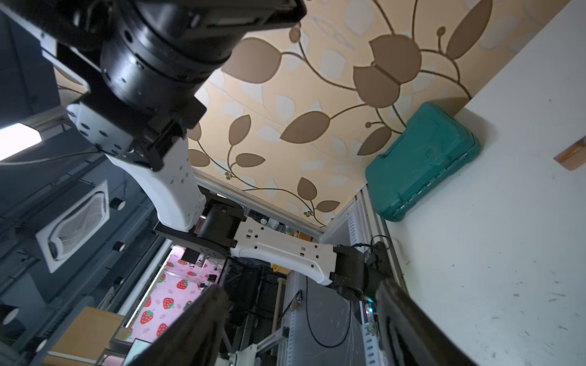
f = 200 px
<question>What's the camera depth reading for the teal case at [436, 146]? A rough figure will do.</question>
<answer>approximately 16 in</answer>
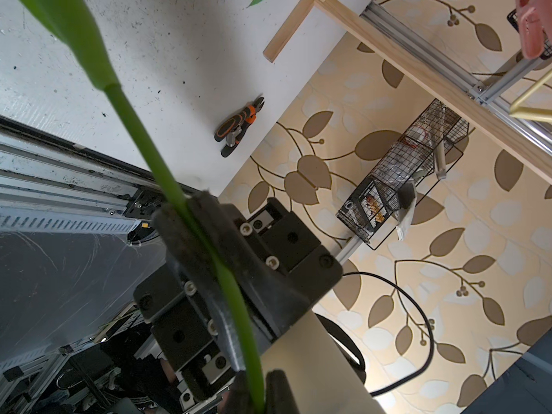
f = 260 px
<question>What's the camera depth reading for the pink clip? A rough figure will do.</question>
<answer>approximately 8 in</answer>
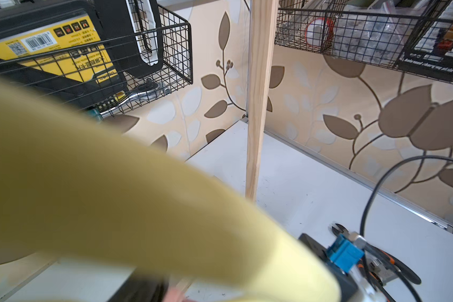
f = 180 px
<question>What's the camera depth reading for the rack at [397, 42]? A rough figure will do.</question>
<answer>approximately 10 in</answer>
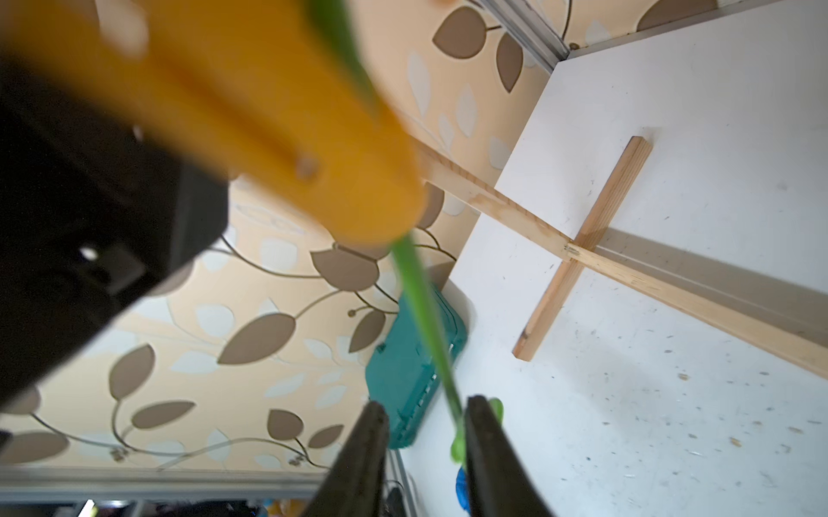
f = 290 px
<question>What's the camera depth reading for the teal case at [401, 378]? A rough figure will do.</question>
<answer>approximately 20 in</answer>
